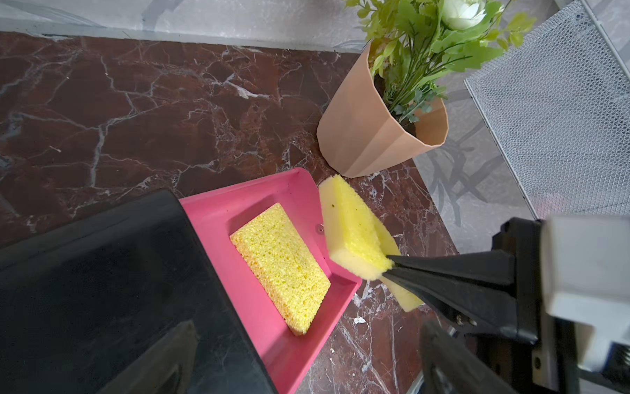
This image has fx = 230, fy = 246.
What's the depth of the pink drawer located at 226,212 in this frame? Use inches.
9.4

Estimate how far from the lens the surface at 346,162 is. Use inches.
18.2

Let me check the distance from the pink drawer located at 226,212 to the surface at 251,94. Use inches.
11.6

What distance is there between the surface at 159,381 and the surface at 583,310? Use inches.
6.0

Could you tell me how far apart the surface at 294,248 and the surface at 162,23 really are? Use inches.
17.1

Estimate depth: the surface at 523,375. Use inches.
5.6

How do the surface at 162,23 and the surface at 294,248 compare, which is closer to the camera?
surface at 294,248

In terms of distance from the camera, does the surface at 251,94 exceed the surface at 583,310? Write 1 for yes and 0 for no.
1

